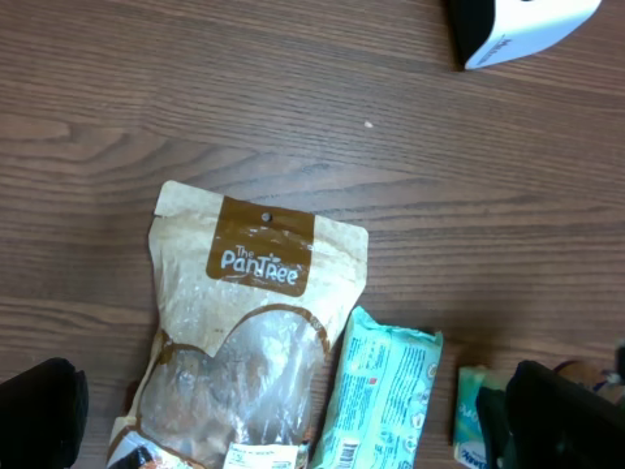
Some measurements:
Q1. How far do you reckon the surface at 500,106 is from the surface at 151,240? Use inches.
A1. I get 11.8 in.

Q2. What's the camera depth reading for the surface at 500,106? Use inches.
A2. 14.2 in.

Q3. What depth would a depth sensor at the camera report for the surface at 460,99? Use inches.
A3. Roughly 13.9 in.

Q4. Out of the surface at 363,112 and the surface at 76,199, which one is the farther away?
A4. The surface at 363,112 is the farther one.

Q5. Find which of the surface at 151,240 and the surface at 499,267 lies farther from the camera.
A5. That would be the surface at 499,267.

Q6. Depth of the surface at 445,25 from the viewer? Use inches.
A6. Around 13.8 in.

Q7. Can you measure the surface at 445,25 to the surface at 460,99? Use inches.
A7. About 2.4 in.

